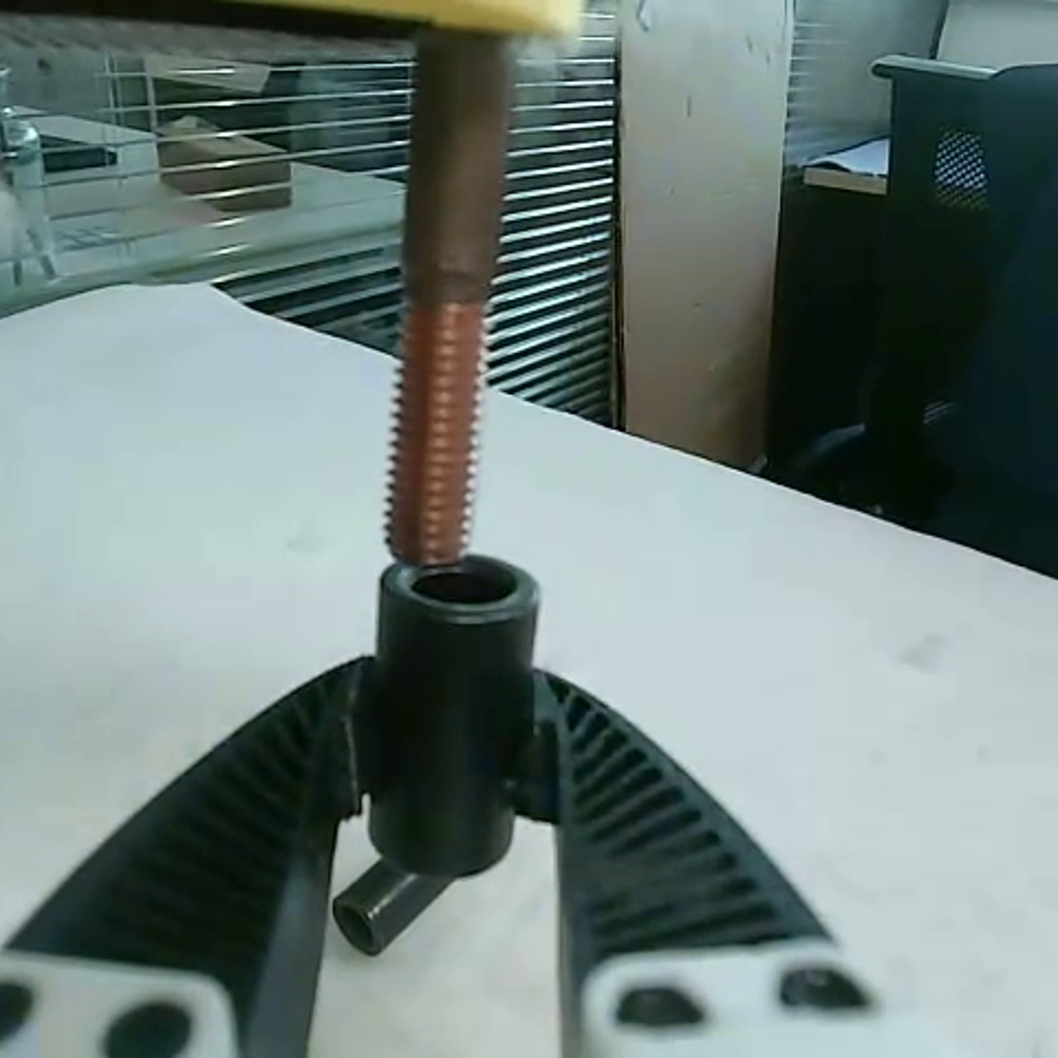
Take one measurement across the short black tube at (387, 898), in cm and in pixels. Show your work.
Physical size ≈ 1.9 cm
Edge pixels: (364, 873), (411, 923)
Size in pixels = √((411 − 364)² + (923 − 873)²) = 69 px
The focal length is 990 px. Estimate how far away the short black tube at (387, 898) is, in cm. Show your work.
Depth = focal length × physical size / size in pixels = 990 × 1.9 / 69 = 27.3 cm
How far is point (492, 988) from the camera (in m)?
0.262
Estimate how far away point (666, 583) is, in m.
0.436
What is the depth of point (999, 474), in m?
0.675
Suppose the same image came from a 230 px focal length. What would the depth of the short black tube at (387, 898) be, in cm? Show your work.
Depth = focal length × physical size / size in pixels = 230 × 1.9 / 69 = 6.3 cm
